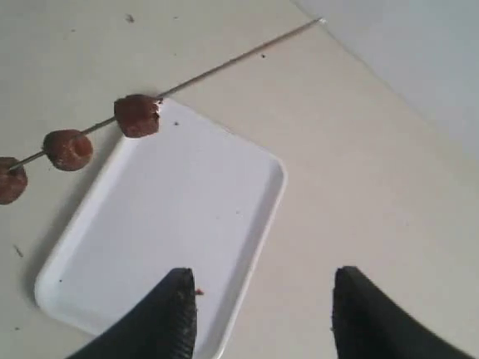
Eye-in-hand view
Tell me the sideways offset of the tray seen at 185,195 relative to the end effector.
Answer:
Left: 85 millimeters.
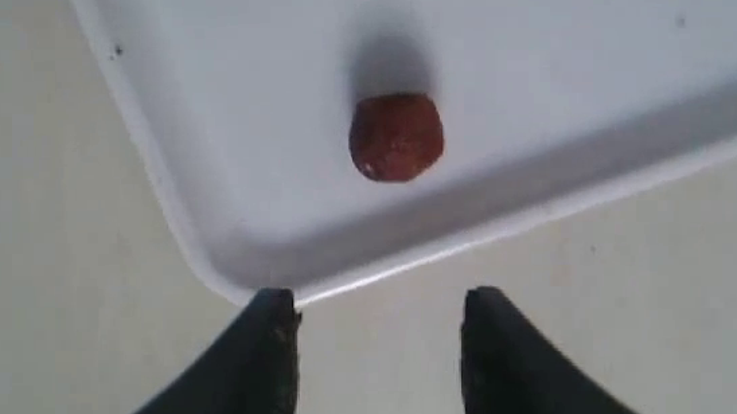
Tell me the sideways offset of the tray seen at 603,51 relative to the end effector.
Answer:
Right: 70 millimeters.
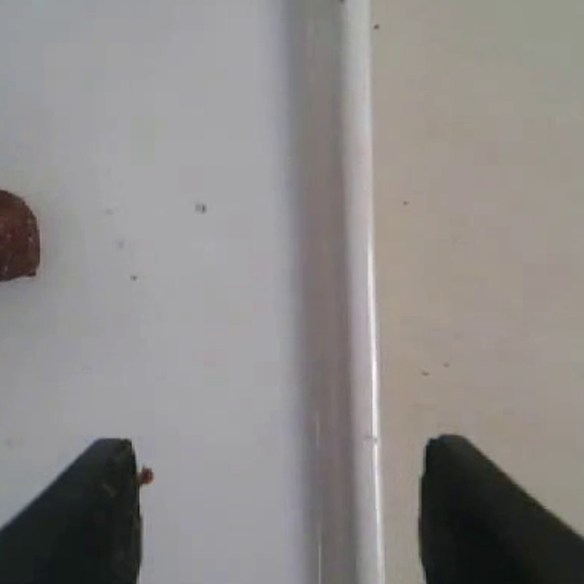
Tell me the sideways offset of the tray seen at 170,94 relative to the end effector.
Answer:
Left: 26 millimeters.
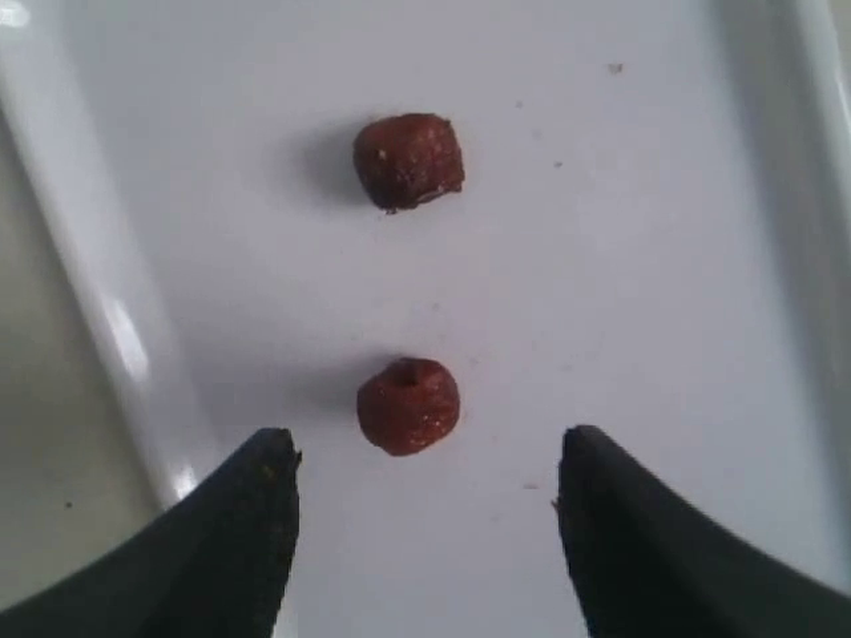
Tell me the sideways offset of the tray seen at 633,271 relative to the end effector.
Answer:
Right: 51 millimeters.
